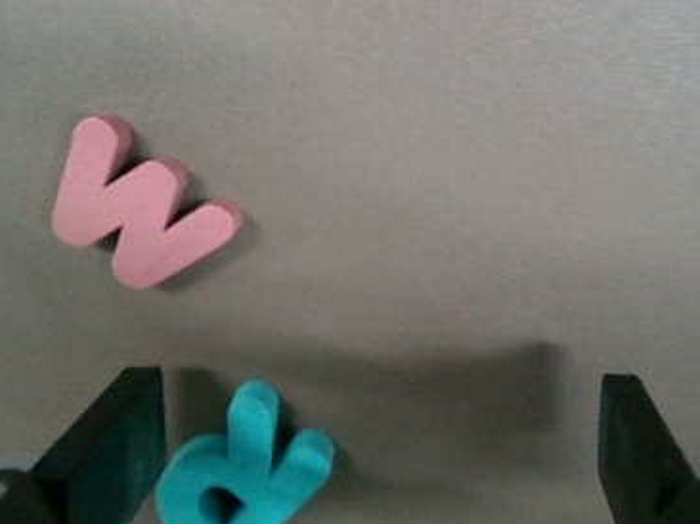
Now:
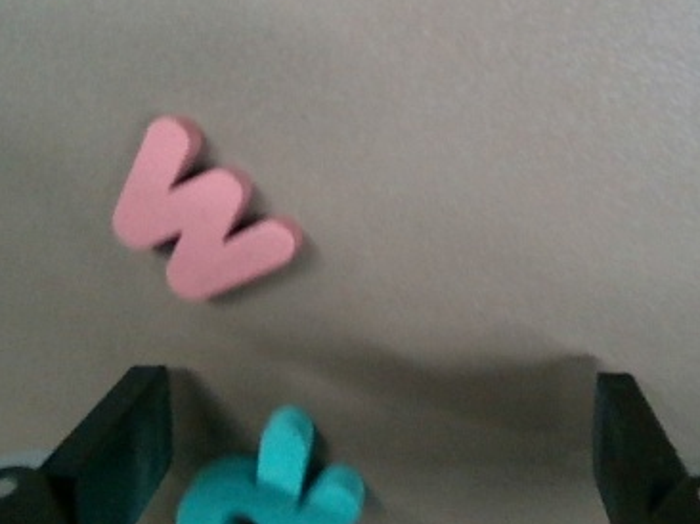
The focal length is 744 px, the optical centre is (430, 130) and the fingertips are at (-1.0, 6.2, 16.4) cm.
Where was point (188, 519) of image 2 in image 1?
[167, 498]
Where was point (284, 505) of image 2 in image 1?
[258, 474]
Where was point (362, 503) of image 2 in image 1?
[333, 463]
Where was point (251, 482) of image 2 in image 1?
[224, 456]
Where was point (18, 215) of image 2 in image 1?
out of view
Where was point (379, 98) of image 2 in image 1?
[299, 73]
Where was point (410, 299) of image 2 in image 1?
[354, 262]
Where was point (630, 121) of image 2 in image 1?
[542, 66]
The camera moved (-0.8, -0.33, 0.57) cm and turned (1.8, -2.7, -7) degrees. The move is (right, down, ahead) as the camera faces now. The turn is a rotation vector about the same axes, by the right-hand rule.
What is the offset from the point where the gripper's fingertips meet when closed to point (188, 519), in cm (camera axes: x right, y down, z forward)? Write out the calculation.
In image 1: (167, 498)
Lens distortion: small
Without the rotation = (167, 498) rotated by (-1.8, 2.7, 7) degrees = (158, 488)
Disparity in y = 488 − 519 = -31 px
Pixels from centre = 488 − 130 = 358 px
Depth = (focal length × move down − pixels from centre × move ahead) / disparity = (744 × (-0.33) − 358 × 0.57) / (-31) = (-245.52 − 204.06) / (-31) = -449.58 / (-31) = 14.5 cm
Right of the camera = (x − centre x) × depth / focal length = (188 − 430) × 14.5 / 744 = -4.7 cm
Down from the camera = (y − centre y) × depth / focal length = (519 − 130) × 14.5 / 744 = 7.6 cm
Offset = (right, down, depth) − fingertips = (-4.7, 7.6, 14.5) − (-1.0, 6.2, 16.4) = (-3.7, 1.4, -1.9) cm
If I closed now, would that point be between the fingertips? maybe
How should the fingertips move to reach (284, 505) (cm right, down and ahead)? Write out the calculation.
In image 1: (258, 474)
Lens distortion: small
Without the rotation = (258, 474) rotated by (-1.8, 2.7, 7) degrees = (250, 477)
Disparity in x = 250 − 284 = -34 px
Pixels from centre = 250 − 430 = -180 px
Depth = (focal length × move right − pixels from centre × move ahead) / disparity = (744 × (-0.8) − (-180) × 0.57) / (-34) = (-595.2 − (-102.6)) / (-34) = -492.6 / (-34) = 14.5 cm
Right of the camera = (x − centre x) × depth / focal length = (284 − 430) × 14.5 / 744 = -2.8 cm
Down from the camera = (y − centre y) × depth / focal length = (505 − 130) × 14.5 / 744 = 7.3 cm
Offset = (right, down, depth) − fingertips = (-2.8, 7.3, 14.5) − (-1.0, 6.2, 16.4) = (-1.8, 1.1, -1.9) cm
If I closed now, would that point be between the fingertips? yes
